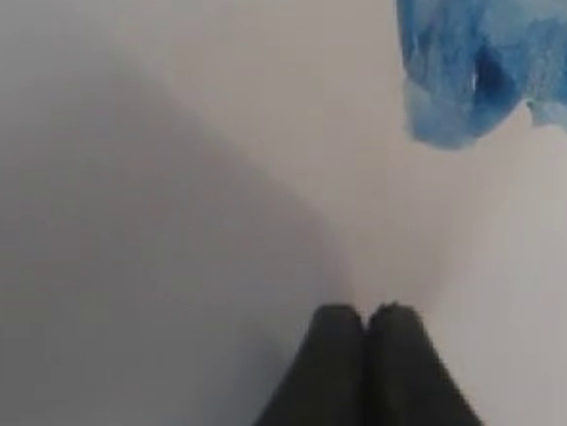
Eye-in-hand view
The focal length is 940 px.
**Estimate the real-world distance between point (508,39) and point (401,96).
[1] 5.1 cm [2] 2.5 cm**
2

**Between point (179,344) and point (282,18), what's the distance?
[1] 1.7 cm [2] 6.8 cm [3] 2.7 cm [4] 4.3 cm**
4

**What's the z-distance of point (443,123) from the camera?
[1] 13.8 cm [2] 6.6 cm [3] 3.1 cm [4] 29.1 cm**
1

**I'd like the distance from the camera to point (508,39).
[1] 14.6 cm [2] 59.8 cm [3] 29.5 cm**
1

**Point (443,123) is how far from point (198,286)?
[1] 8.8 cm [2] 4.6 cm**
2

